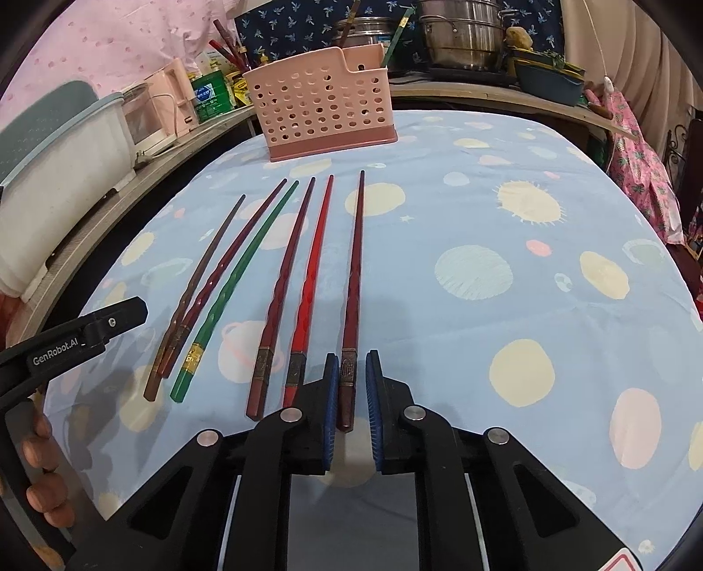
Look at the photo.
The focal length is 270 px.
[request] depth check: pixel (378,326) vs pixel (363,218), which is farther
[reply] Pixel (363,218)
[request] Give me the depth of pixel (181,321). [cm]
[reply] 17.1 cm
[request] What's the distance from my viewpoint to pixel (298,117) in cm?
[reply] 29.5 cm
[request] Could you estimate how far pixel (267,425) is from the camera in cm?
[reply] 7.0 cm
[request] Give me the range from the camera to pixel (581,227). [cm]
[reply] 15.9 cm
[request] From the camera, how far is pixel (529,414) in cm?
[reply] 9.4 cm
[request] distance pixel (181,321) and pixel (581,227)
[cm]
[reply] 32.2 cm
[request] What's the straight distance from pixel (298,117) over to pixel (529,414) in cm?
[reply] 37.9 cm
